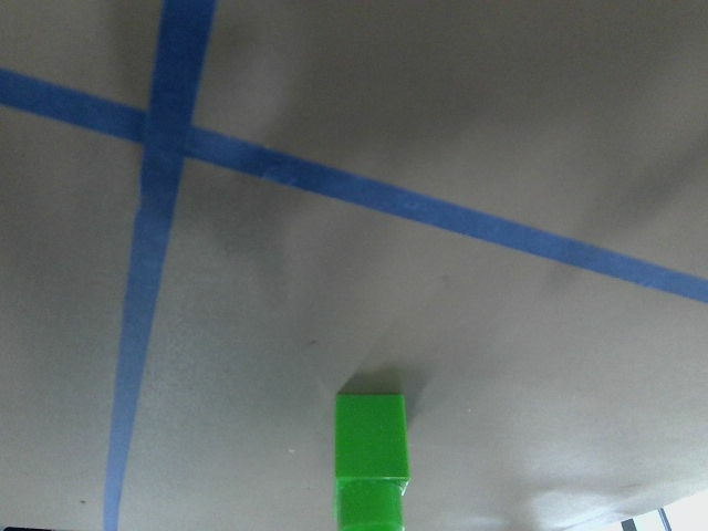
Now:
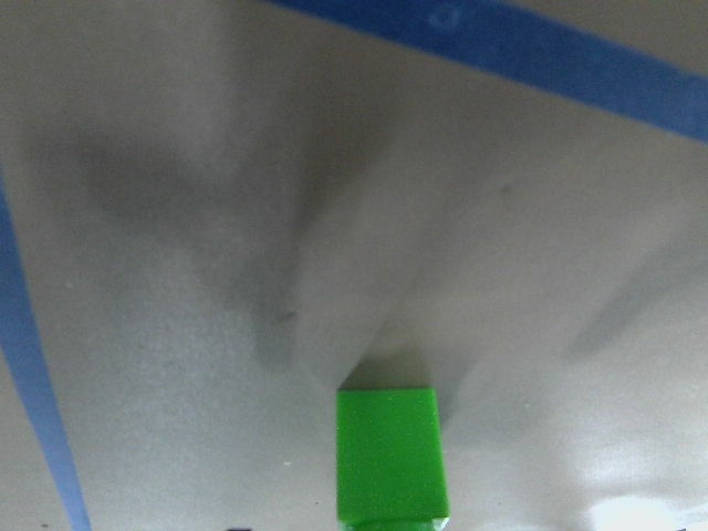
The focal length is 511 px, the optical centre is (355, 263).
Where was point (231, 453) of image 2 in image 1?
[251, 440]
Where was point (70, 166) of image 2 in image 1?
[201, 258]
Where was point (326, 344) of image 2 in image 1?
[333, 362]
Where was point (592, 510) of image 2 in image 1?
[530, 502]
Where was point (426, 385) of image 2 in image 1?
[398, 392]
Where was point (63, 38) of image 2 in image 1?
[219, 204]
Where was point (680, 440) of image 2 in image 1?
[587, 442]
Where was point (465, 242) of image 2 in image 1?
[423, 304]
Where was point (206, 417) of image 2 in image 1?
[239, 411]
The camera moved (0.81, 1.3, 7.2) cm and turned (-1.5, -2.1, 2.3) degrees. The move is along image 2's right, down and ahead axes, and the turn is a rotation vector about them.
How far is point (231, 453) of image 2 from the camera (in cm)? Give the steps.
In image 1: (251, 440)
Lens distortion: small
Corrected for the turn = (251, 440) rotated by (1.5, 2.1, -2.3) degrees = (278, 428)
Shift in x = 278 - 231 = 47 px
Pixels from centre = 278 - 355 = -77 px
Depth = (focal length * move right - pixels from centre * move ahead) / shift = (511 * 0.81 - (-77) * 7.2) / 47 = (413.91 - (-554.4)) / 47 = 968.31 / 47 = 20.6 cm
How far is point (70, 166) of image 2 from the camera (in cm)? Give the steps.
In image 1: (201, 258)
Lens distortion: small
Corrected for the turn = (201, 258) rotated by (1.5, 2.1, -2.3) degrees = (221, 250)
Shift in x = 221 - 70 = 151 px
Pixels from centre = 221 - 355 = -134 px
Depth = (focal length * move right - pixels from centre * move ahead) / shift = (511 * 0.81 - (-134) * 7.2) / 151 = (413.91 - (-964.8)) / 151 = 1378.71 / 151 = 9.1 cm
